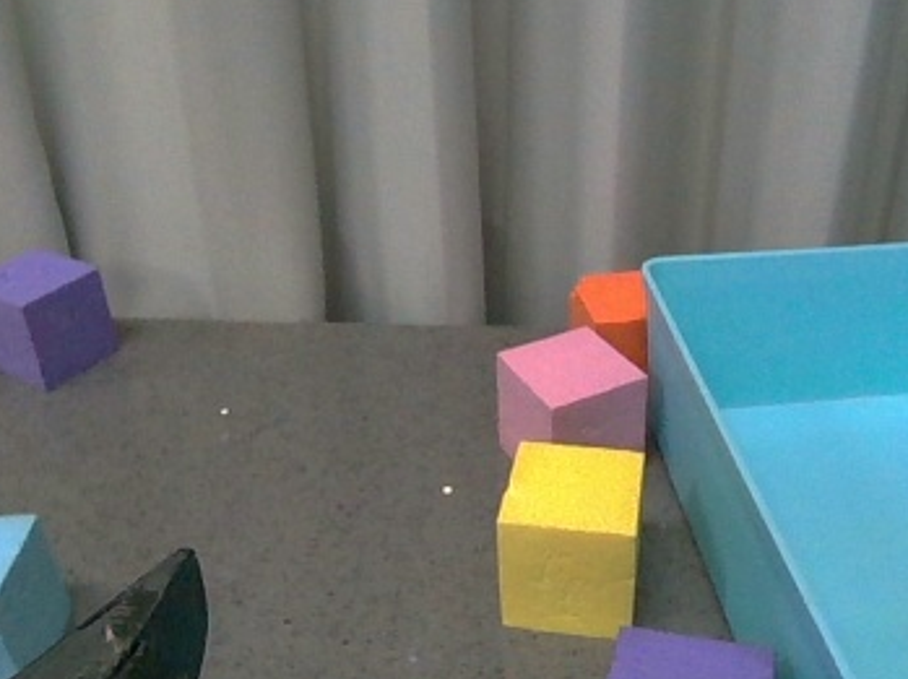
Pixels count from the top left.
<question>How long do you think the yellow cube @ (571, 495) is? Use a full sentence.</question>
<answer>The longest measurement of the yellow cube @ (571, 495) is around 8.2 cm.</answer>
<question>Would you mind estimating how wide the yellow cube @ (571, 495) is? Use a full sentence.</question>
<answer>In reality, the yellow cube @ (571, 495) is 5.8 cm wide.</answer>
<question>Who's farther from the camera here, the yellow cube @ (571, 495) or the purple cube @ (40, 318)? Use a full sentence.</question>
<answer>Between the yellow cube @ (571, 495) and the purple cube @ (40, 318), the more distant from the lens is the purple cube.</answer>
